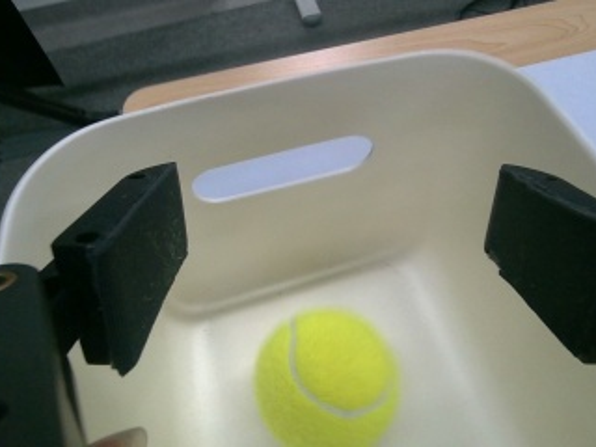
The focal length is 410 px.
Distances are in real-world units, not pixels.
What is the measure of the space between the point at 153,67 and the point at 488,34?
4.096 ft

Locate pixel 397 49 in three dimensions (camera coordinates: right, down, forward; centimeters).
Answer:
(9.9, -17.3, 39.8)

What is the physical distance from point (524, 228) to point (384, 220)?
0.483ft

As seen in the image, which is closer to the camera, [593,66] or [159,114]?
[159,114]

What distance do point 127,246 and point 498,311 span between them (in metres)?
0.195

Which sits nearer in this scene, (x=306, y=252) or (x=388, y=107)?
(x=388, y=107)

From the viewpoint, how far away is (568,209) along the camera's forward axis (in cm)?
7.9

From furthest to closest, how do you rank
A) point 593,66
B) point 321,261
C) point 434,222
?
point 593,66 → point 321,261 → point 434,222

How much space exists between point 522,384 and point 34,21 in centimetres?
190.9

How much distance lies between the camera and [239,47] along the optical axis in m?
1.415

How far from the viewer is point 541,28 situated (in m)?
0.407

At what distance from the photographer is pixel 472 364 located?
0.750 feet

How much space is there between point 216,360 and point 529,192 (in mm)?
204

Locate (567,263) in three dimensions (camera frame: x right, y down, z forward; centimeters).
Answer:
(5.5, 0.8, 8.0)

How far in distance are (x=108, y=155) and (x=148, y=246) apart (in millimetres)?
82

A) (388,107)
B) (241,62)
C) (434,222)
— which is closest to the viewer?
(388,107)

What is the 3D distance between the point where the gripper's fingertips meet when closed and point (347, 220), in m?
0.125

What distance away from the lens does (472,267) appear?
8.62 inches

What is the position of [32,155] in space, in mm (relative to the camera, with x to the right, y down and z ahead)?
(-808, -207, 1248)

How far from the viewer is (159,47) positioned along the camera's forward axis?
143.9 cm

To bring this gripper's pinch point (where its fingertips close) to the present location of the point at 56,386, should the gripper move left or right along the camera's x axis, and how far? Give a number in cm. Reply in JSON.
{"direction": "left", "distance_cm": 3.7}

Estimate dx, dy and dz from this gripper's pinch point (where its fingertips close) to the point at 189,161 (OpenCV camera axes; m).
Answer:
(-0.053, -0.021, 0.062)

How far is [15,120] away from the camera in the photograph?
1.312 meters

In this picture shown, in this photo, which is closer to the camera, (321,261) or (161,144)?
(161,144)

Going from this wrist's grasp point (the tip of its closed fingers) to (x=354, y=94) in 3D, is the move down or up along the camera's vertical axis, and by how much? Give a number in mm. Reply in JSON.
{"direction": "up", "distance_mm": 48}

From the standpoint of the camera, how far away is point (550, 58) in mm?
385

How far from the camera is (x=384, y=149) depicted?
193 millimetres
